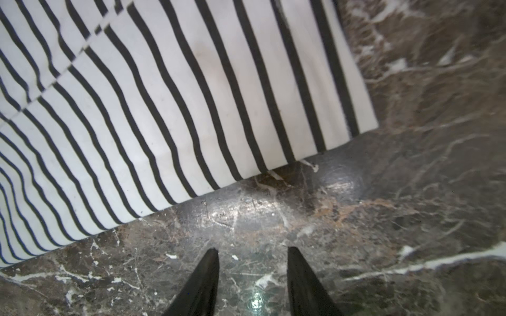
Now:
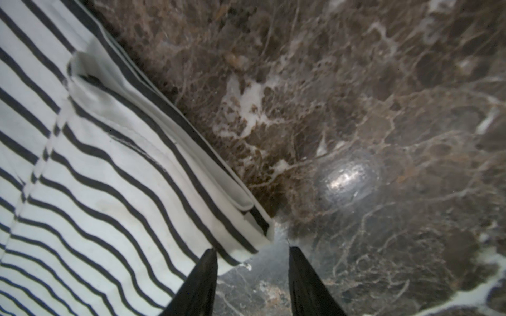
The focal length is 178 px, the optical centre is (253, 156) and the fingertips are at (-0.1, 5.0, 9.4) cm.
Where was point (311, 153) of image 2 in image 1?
[434, 59]
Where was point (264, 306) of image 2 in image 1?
[312, 215]
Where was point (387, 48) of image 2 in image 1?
out of view
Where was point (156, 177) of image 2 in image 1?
[272, 32]
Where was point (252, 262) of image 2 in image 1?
[321, 165]
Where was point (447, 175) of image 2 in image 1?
out of view
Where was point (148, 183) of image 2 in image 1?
[259, 39]
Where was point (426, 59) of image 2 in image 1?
out of view
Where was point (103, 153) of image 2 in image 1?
out of view
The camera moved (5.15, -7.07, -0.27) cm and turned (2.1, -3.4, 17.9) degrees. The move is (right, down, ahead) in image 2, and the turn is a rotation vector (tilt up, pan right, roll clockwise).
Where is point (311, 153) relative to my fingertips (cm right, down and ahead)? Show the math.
Same point in image 1: (434, 59)
Lens distortion: small
Without the rotation = (434, 59) rotated by (-2.1, 3.4, -17.9) degrees = (412, 8)
Parallax in y = 8 - 153 = -145 px
Pixels from centre = 8 - 156 = -148 px
Depth = (focal length × move down - pixels from centre × move ahead) / parallax = (178 × (-7.07) - (-148) × (-0.27)) / (-145) = (-1258.46 - 39.96) / (-145) = -1298.42 / (-145) = 9.0 cm
Right of the camera = (x - centre x) × depth / focal length = (311 - 253) × 9.0 / 178 = 2.9 cm
Down from the camera = (y - centre y) × depth / focal length = (153 - 156) × 9.0 / 178 = -0.2 cm
From the fingertips = (right, down, depth) - fingertips = (2.9, -0.2, 9.0) - (-0.1, 5.0, 9.4) = (3.0, -5.2, -0.4) cm
Between the fingers? no
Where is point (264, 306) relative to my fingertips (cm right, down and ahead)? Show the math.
Same point in image 1: (312, 215)
Lens distortion: small
Without the rotation = (312, 215) rotated by (-2.1, 3.4, -17.9) degrees = (342, 200)
Parallax in y = 200 - 306 = -106 px
Pixels from centre = 200 - 156 = 44 px
Depth = (focal length × move down - pixels from centre × move ahead) / parallax = (178 × (-7.07) - 44 × (-0.27)) / (-106) = (-1258.46 - (-11.88)) / (-106) = -1246.58 / (-106) = 11.8 cm
Right of the camera ≈ 0.8 cm
Down from the camera ≈ 9.4 cm
From the fingertips = (right, down, depth) - fingertips = (0.8, 9.4, 11.8) - (-0.1, 5.0, 9.4) = (0.9, 4.4, 2.4) cm
Between the fingers? no
